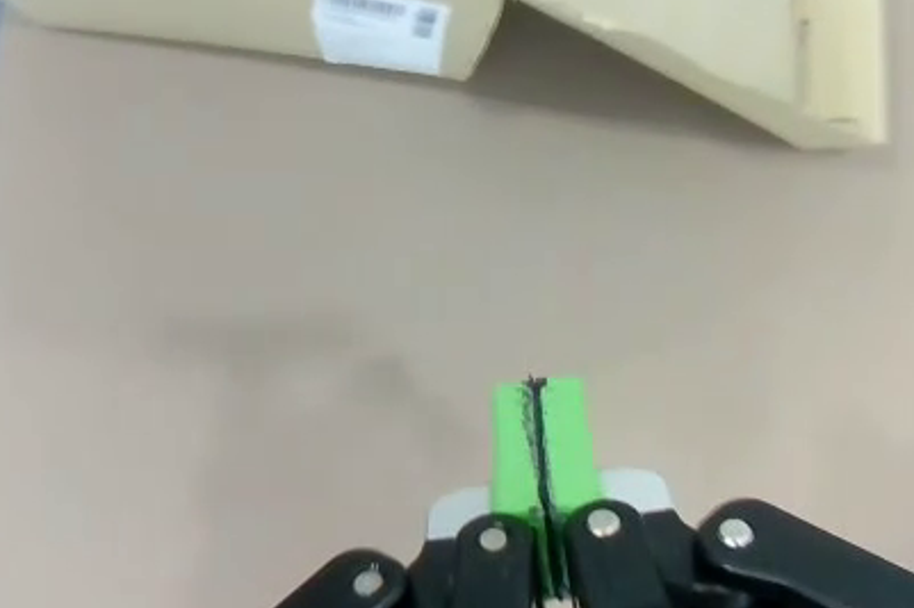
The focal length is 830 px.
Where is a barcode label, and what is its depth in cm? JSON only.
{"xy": [377, 30], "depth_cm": 31.7}
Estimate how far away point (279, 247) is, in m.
0.370
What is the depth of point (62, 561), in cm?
34.3
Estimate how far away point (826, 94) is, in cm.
38.4
